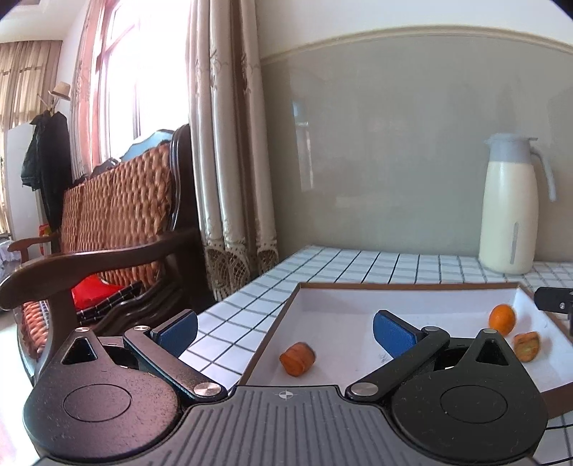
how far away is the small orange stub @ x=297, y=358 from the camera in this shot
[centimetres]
24.4 centimetres.

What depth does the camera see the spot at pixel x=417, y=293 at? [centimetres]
32.2 centimetres.

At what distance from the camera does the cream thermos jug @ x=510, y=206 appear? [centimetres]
36.7 centimetres.

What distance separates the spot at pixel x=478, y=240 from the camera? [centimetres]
50.9 centimetres.

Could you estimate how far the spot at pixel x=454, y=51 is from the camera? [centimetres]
41.1 centimetres.

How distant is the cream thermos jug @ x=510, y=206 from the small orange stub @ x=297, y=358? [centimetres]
46.4 centimetres.

